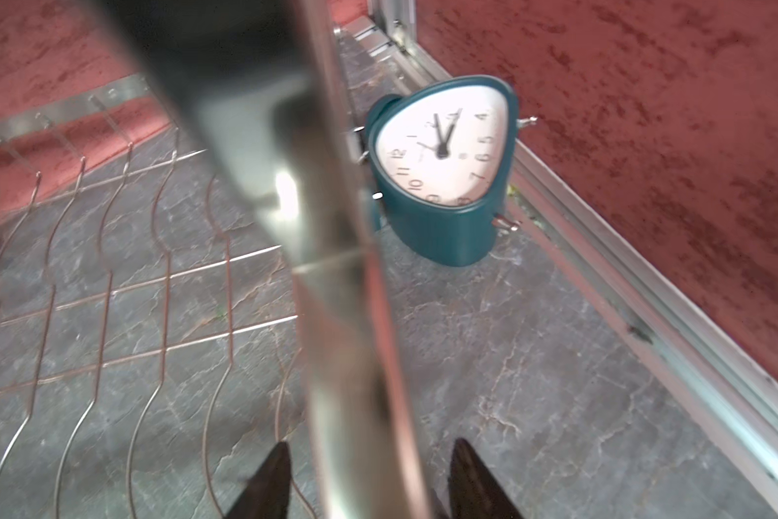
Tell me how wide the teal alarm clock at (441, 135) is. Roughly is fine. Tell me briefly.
About 6 cm, judging by the image.
